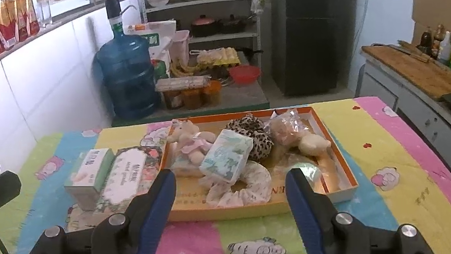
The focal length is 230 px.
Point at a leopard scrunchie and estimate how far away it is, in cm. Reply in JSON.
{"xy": [254, 134], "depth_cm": 37.1}
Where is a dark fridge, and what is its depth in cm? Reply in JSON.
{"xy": [306, 12], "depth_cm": 177.8}
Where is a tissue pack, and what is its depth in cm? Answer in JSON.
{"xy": [226, 157], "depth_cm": 32.4}
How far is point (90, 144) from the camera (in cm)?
47.3
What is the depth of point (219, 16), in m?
2.15
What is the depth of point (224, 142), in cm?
34.4
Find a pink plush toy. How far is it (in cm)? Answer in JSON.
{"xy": [193, 144], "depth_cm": 36.0}
